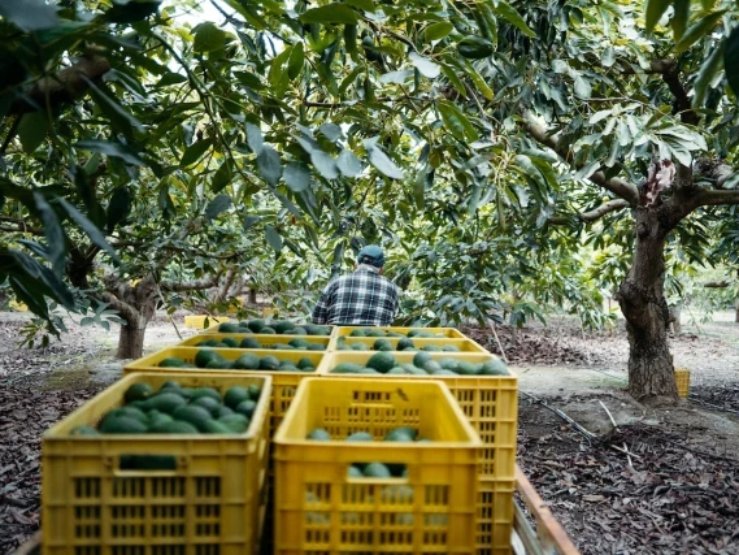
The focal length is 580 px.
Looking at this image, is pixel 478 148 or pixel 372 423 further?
pixel 478 148

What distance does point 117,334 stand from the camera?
1222 cm

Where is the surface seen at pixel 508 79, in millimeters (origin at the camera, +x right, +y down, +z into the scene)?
(668, -949, 2801)

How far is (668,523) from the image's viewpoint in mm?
3313

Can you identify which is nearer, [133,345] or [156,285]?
[156,285]

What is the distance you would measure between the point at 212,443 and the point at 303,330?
139 centimetres

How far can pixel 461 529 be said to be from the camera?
1.10 m

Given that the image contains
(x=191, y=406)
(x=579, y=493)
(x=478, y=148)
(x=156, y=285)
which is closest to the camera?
(x=191, y=406)

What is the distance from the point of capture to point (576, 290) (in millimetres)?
6122

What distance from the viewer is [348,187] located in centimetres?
264

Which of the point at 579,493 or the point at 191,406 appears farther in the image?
the point at 579,493

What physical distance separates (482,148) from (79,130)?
58.6 inches

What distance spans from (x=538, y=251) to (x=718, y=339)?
12.0 meters

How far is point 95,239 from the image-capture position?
1.01 m

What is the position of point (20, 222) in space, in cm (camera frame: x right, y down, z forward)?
(-244, -38, 408)

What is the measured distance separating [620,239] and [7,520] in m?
5.81

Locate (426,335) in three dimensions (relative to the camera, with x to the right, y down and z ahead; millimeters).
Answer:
(240, 246, 2448)

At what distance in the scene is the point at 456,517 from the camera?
1.10m

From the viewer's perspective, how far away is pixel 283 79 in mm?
2009

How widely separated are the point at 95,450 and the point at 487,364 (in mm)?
1032

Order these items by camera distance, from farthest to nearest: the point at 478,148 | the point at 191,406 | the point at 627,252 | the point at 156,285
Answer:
the point at 627,252
the point at 156,285
the point at 478,148
the point at 191,406

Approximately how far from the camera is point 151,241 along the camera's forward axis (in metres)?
4.59

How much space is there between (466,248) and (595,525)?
2.05 m
